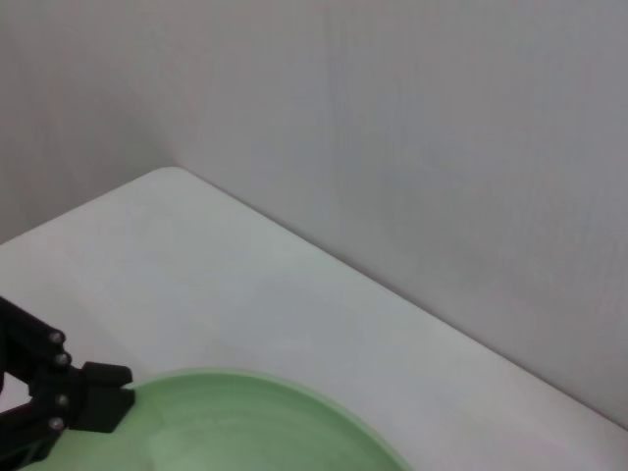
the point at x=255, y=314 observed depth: 54.5 centimetres.
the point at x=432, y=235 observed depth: 49.4 centimetres.
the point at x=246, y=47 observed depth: 52.3 centimetres.
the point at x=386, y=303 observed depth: 54.9 centimetres.
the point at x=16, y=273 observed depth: 59.8 centimetres.
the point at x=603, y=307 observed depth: 41.8 centimetres.
